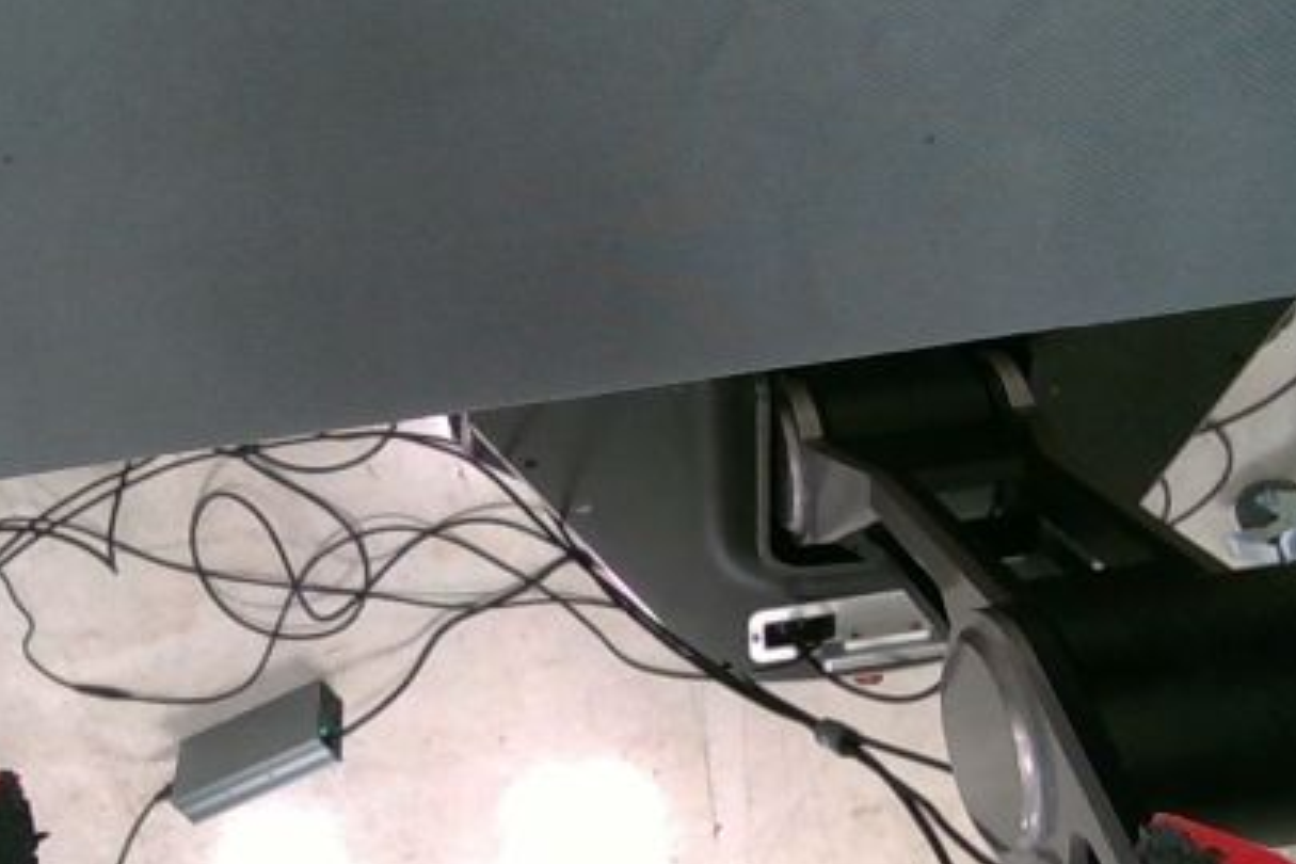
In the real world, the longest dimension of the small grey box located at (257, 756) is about 22 cm.
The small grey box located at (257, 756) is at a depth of 139 cm.
